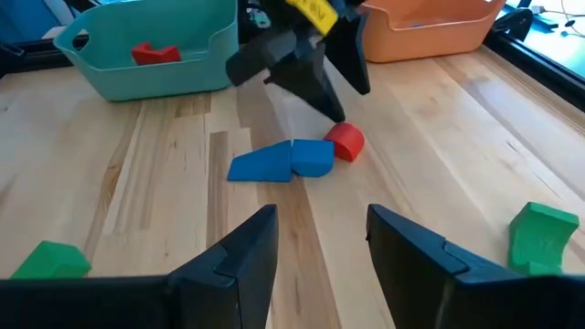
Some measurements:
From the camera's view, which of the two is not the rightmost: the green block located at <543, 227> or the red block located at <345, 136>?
the red block
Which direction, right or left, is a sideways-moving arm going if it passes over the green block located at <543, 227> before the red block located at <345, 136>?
left
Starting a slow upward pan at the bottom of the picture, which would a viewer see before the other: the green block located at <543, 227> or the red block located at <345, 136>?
the green block
